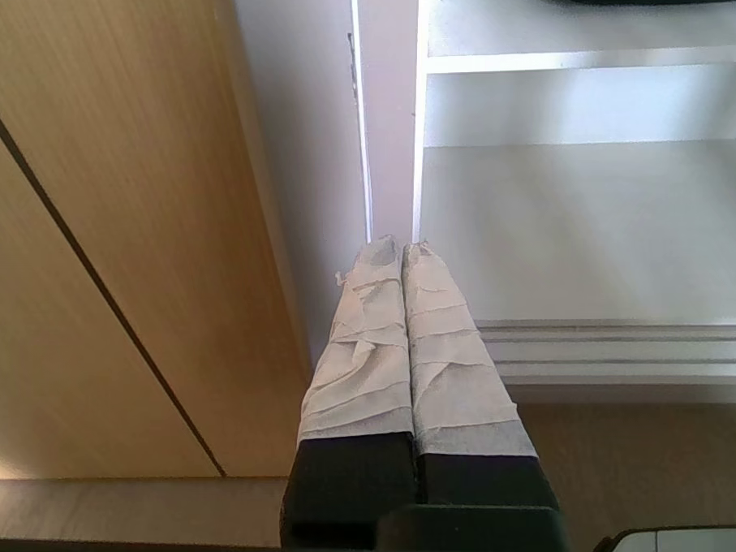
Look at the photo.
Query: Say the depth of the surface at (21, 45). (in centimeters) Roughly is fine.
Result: 28 cm.
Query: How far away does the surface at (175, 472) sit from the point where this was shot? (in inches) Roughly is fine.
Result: 28 in.
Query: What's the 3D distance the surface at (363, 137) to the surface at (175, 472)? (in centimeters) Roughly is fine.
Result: 52 cm.
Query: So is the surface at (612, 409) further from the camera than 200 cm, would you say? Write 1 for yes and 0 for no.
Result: 0
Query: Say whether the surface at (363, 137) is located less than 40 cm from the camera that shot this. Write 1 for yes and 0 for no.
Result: 0
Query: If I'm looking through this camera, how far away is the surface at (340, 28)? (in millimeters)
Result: 399 mm.
